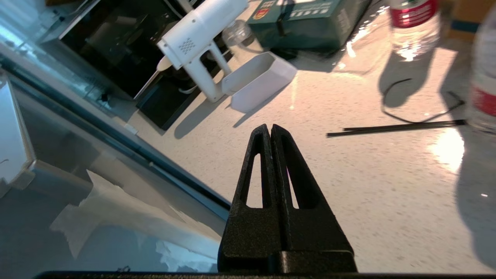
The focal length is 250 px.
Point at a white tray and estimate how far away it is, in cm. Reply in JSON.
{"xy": [259, 79], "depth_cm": 51.7}
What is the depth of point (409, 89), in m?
0.39
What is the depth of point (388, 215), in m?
0.31
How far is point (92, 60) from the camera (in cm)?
75.2
